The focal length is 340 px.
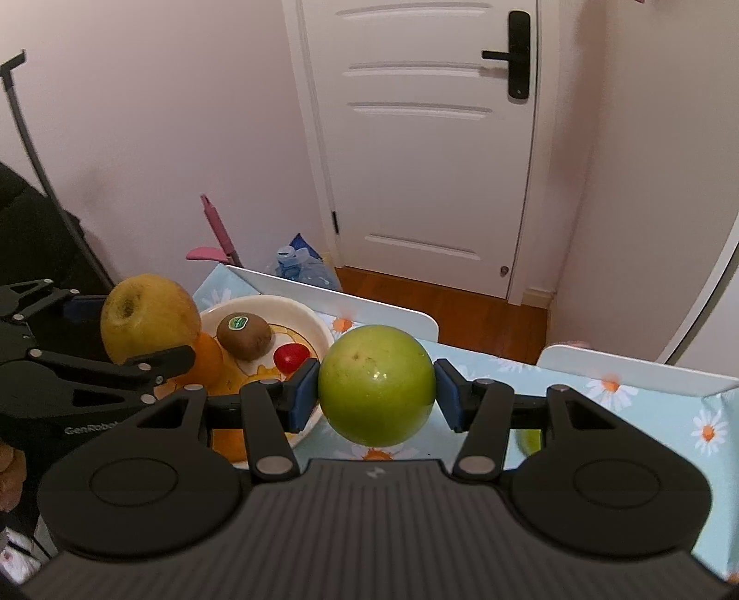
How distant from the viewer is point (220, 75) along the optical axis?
2.537 feet

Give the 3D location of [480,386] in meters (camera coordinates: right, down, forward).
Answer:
(0.032, 0.031, 0.097)

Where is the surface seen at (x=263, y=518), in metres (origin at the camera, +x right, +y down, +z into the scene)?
(-0.017, 0.036, 0.042)

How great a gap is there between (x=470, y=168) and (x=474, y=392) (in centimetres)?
109.8

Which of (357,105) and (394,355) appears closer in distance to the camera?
(394,355)

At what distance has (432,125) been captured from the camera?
1025mm

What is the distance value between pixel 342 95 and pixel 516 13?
0.650 meters

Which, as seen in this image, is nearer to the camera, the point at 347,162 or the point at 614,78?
the point at 614,78

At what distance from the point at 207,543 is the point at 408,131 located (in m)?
1.182

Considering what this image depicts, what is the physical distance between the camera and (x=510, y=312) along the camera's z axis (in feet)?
4.379

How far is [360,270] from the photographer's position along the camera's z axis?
160.7 cm

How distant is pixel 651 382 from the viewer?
0.248m

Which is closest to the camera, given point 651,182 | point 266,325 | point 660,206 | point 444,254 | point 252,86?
point 266,325

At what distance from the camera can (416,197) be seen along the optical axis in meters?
1.238

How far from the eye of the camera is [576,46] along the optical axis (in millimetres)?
660

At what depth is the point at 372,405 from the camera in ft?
0.358

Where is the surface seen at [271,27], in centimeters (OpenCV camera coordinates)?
(-33.8, -84.7, 87.2)

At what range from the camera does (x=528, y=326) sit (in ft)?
4.184

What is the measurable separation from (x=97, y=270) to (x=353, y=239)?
3.746 feet

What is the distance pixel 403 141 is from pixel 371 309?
0.921m

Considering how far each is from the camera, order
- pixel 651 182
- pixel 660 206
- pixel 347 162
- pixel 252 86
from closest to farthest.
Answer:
pixel 660 206 → pixel 651 182 → pixel 252 86 → pixel 347 162

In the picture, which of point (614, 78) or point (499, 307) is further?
point (499, 307)

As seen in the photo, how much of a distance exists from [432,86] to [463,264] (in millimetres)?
700
